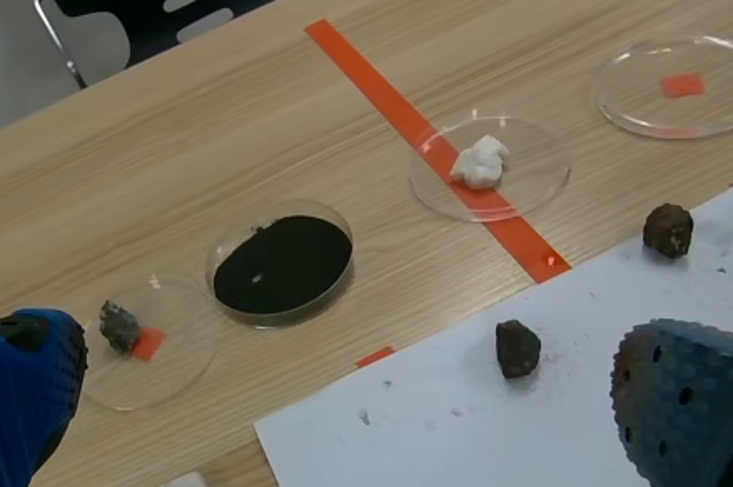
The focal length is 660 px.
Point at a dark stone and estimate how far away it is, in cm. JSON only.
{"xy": [515, 342], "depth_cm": 30.2}
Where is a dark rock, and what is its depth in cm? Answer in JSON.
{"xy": [119, 324], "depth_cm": 37.4}
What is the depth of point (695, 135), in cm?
36.9
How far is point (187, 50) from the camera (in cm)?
56.7
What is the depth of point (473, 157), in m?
0.38
